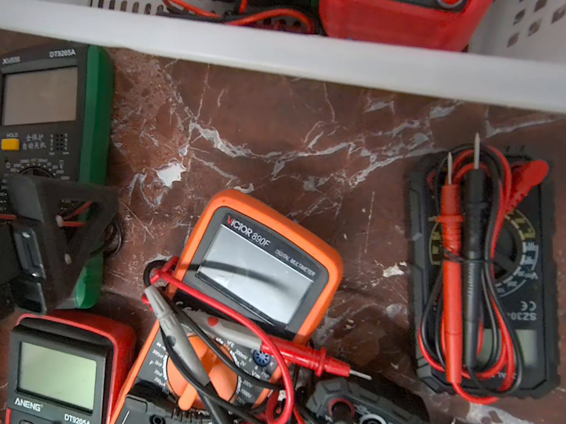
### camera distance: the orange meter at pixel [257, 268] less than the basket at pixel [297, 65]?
No.

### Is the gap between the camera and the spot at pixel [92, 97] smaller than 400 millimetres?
Yes.

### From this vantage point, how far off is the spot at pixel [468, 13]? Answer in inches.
6.7 inches.

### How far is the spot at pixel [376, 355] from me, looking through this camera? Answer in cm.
23.7 centimetres.

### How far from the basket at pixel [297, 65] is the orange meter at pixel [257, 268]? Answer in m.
0.099 metres.

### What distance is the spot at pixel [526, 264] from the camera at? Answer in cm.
19.9 centimetres.

